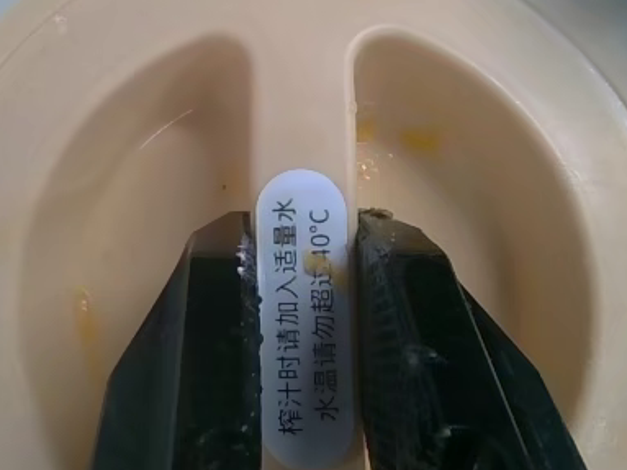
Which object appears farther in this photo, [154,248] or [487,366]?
[154,248]

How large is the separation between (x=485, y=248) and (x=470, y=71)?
0.101 feet

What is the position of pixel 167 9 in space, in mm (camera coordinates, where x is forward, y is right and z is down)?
(102, -24, -37)

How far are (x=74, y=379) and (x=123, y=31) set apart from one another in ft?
0.183

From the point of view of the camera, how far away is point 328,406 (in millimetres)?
86

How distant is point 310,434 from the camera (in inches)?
3.38

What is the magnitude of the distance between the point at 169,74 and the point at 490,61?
2.08 inches

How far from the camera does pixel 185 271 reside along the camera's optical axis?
76mm

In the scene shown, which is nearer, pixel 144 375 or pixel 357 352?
pixel 144 375

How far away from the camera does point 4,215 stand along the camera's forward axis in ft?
0.304

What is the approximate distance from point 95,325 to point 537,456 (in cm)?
6.9

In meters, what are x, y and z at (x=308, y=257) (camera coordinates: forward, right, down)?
(0.089, -0.001, 0.003)

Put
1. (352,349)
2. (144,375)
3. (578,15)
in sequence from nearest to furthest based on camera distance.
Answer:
1. (144,375)
2. (352,349)
3. (578,15)

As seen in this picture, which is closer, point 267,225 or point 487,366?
point 487,366

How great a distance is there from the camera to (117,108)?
10.2 cm

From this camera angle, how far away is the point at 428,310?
0.239 feet

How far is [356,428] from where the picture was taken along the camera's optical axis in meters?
0.087

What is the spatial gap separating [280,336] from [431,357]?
24 mm

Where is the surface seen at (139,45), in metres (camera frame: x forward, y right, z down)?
(0.101, -0.028, -0.031)

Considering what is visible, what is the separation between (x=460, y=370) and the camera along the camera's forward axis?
67 millimetres

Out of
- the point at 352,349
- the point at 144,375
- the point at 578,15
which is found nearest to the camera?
the point at 144,375

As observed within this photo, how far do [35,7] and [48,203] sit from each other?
3.4 cm

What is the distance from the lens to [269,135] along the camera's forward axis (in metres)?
0.096
